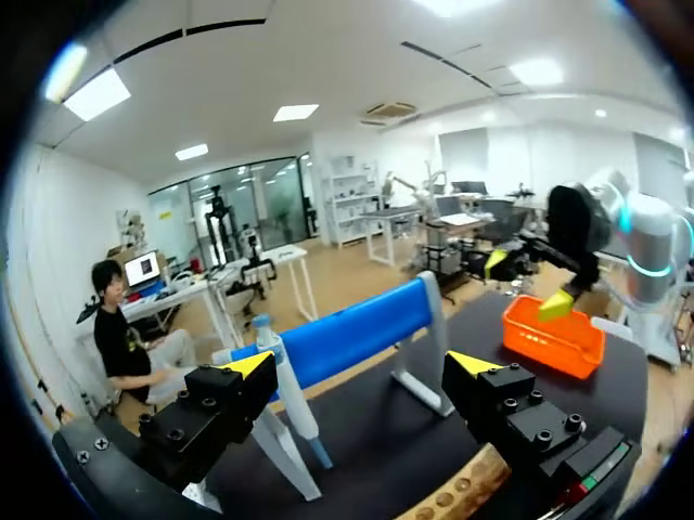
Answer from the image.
Query: Which has the lower depth value, point 474,445 or point 323,288?
Result: Point 474,445.
Query: Which has the lower depth value, point 278,210 or point 503,111?
Result: Point 503,111.
Query: Which has the lower depth value, point 324,81 or point 253,210?
Result: Point 324,81.
